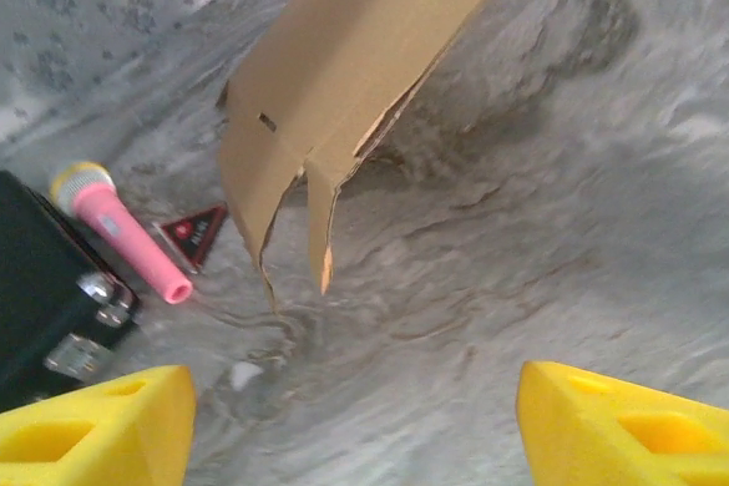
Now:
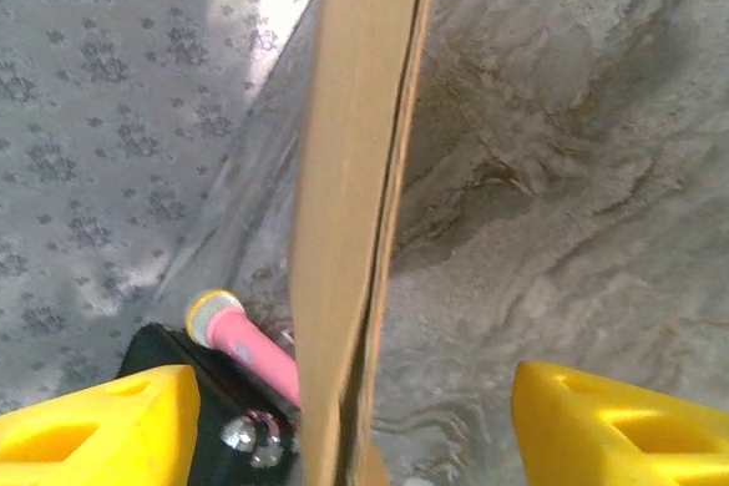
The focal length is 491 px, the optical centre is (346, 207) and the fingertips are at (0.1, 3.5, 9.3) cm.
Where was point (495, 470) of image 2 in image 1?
[317, 364]
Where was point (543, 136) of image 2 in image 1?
[434, 143]
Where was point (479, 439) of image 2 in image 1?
[313, 341]
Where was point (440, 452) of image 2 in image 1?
[275, 346]
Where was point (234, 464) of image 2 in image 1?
[84, 309]
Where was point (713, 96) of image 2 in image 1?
[548, 159]
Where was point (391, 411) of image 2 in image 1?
[241, 309]
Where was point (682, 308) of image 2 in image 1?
[485, 282]
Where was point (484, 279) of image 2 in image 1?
[355, 229]
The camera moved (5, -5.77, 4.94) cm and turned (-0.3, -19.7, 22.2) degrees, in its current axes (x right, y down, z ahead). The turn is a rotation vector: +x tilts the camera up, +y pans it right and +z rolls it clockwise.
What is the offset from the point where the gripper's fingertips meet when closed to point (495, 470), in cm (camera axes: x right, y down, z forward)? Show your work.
In image 1: (317, 364)
Lens distortion: small
Without the rotation = (317, 364) rotated by (0.3, 19.7, -22.2) degrees = (552, 336)
Disparity in y = 336 - 470 = -134 px
Pixels from centre = 336 - 207 = 129 px
Depth = (focal length · move down - pixels from centre · move ahead) / disparity = (491 · (-5.77) - 129 · 4.94) / (-134) = (-2833.07 - 637.26) / (-134) = -3470.33 / (-134) = 25.9 cm
Right of the camera ≈ 8.0 cm
Down from the camera ≈ 14.0 cm
Offset = (right, down, depth) - fingertips = (8.0, 14.0, 25.9) - (0.1, 3.5, 9.3) = (7.9, 10.5, 16.6) cm
Would the fingertips close on that exact spot? no
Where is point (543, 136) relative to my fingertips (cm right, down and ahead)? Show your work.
In image 1: (434, 143)
Lens distortion: small
Without the rotation = (434, 143) rotated by (0.3, 19.7, -22.2) degrees = (586, 65)
Disparity in y = 65 - 136 = -71 px
Pixels from centre = 65 - 207 = -142 px
Depth = (focal length · move down - pixels from centre · move ahead) / disparity = (491 · (-5.77) - (-142) · 4.94) / (-71) = (-2833.07 - (-701.48)) / (-71) = -2131.59 / (-71) = 30.0 cm
Right of the camera ≈ 12.2 cm
Down from the camera ≈ -4.4 cm
Offset = (right, down, depth) - fingertips = (12.2, -4.4, 30.0) - (0.1, 3.5, 9.3) = (12.1, -7.9, 20.7) cm
Would the fingertips close on that exact spot? no
